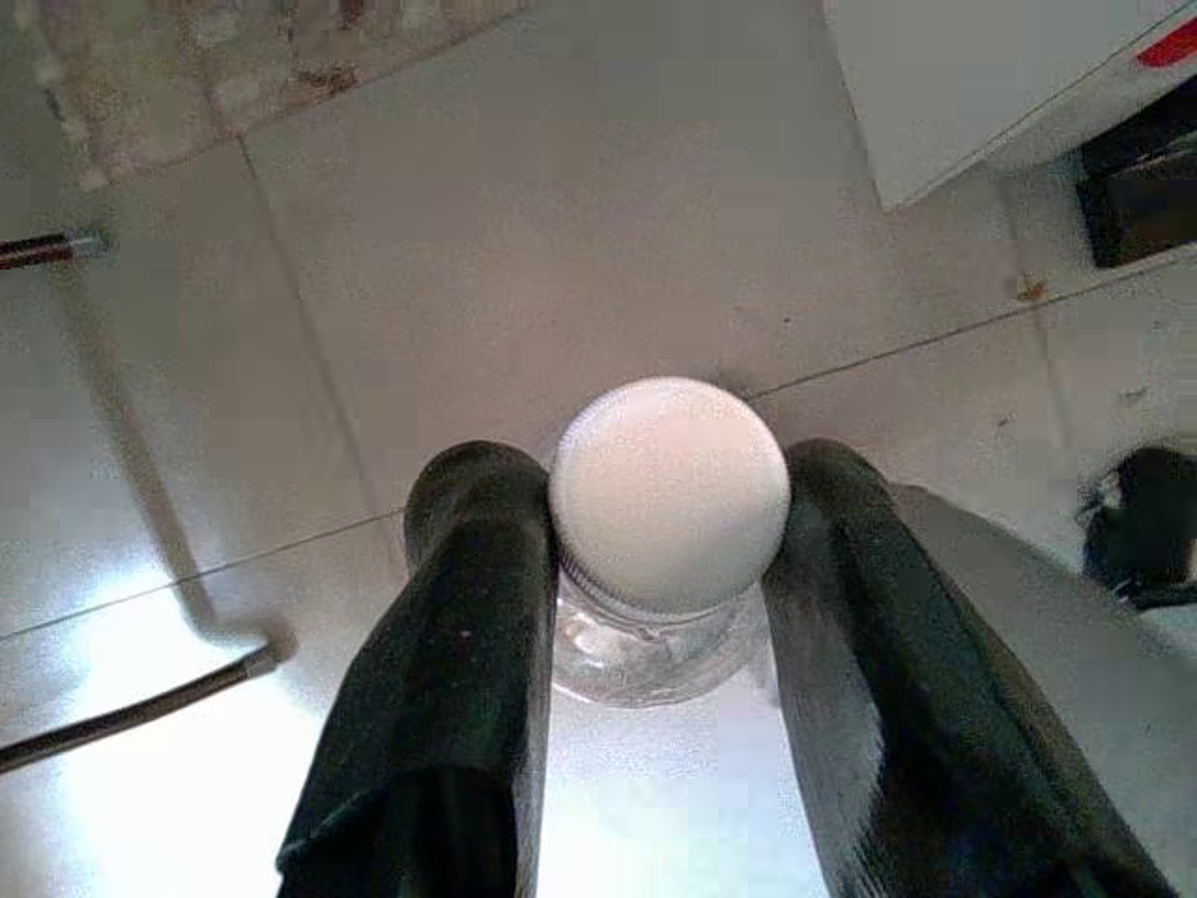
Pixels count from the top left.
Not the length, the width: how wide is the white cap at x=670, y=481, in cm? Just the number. 2.7
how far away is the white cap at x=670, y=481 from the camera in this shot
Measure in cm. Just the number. 8.6
